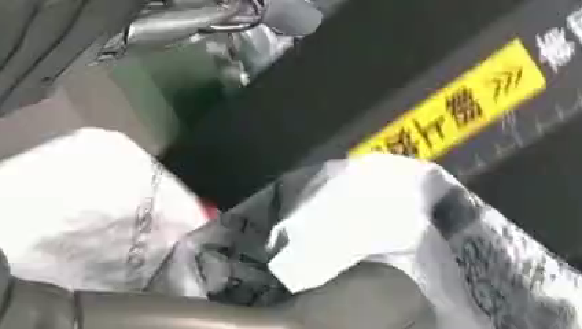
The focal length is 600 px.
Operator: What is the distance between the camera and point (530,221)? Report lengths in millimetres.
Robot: 261
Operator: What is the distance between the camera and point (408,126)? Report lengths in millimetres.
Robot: 277
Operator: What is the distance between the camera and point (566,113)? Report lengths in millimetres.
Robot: 244
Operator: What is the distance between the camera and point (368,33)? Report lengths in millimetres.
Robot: 276
